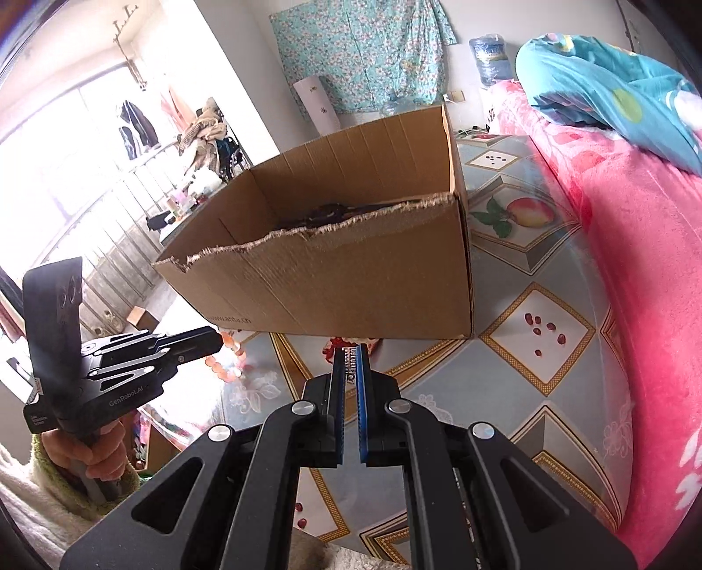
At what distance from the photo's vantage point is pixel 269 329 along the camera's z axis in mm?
258

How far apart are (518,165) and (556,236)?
6.33 inches

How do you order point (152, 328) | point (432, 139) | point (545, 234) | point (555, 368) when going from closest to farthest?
point (555, 368) < point (545, 234) < point (432, 139) < point (152, 328)

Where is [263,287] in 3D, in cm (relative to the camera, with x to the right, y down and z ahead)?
(-6.4, -0.2, 19.7)

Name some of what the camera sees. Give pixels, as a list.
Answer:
- metal band (350, 361)
- sleeves (26, 496)

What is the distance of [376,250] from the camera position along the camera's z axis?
0.136 m

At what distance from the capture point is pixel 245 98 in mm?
1403

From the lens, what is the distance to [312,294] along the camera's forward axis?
0.186 meters

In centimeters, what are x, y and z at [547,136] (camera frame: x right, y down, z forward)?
(32.3, -24.9, 29.3)

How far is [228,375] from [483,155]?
457 millimetres

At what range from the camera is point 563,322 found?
0.146 metres

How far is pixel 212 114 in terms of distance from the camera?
5.709 ft

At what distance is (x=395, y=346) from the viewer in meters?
0.200

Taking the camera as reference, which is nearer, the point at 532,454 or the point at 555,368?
the point at 532,454

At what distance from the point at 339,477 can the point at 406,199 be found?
319 mm

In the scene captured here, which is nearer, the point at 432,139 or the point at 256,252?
the point at 256,252

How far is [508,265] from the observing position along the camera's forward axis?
201 mm

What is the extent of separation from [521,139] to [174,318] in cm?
67.2
